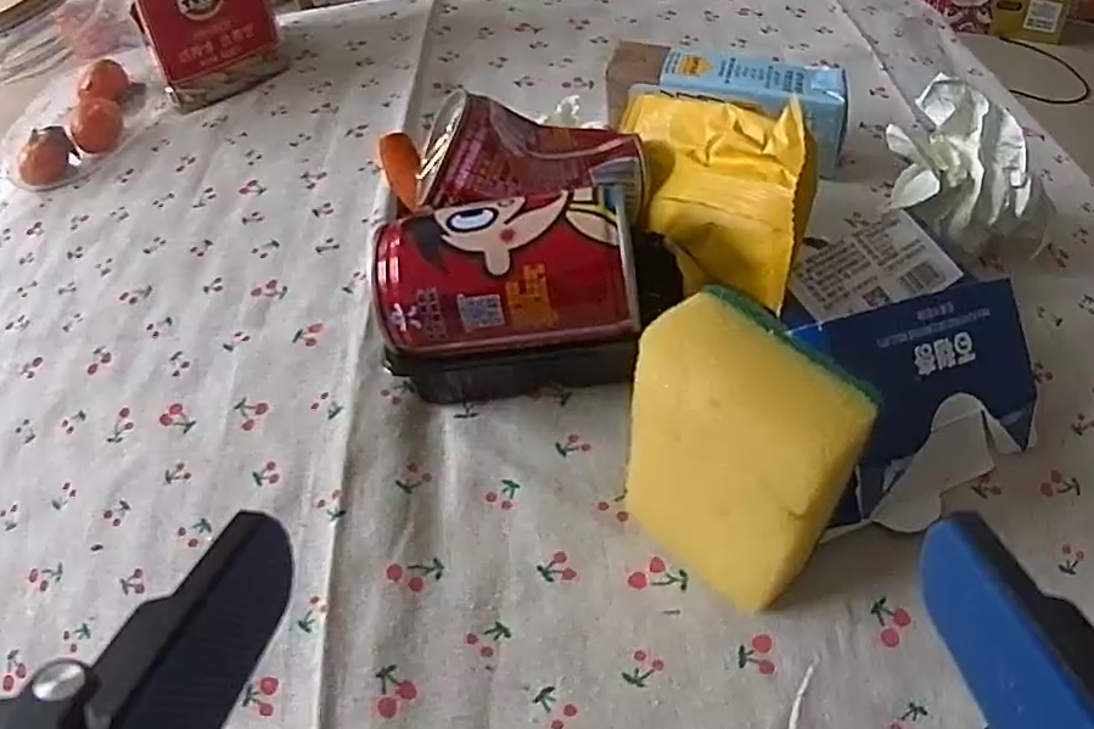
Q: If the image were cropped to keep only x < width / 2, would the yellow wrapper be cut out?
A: yes
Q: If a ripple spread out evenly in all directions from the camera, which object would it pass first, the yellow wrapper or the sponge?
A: the sponge
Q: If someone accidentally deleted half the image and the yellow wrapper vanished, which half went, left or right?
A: right
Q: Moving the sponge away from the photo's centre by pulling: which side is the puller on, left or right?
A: right
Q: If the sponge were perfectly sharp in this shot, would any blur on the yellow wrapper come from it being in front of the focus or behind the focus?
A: behind the focus
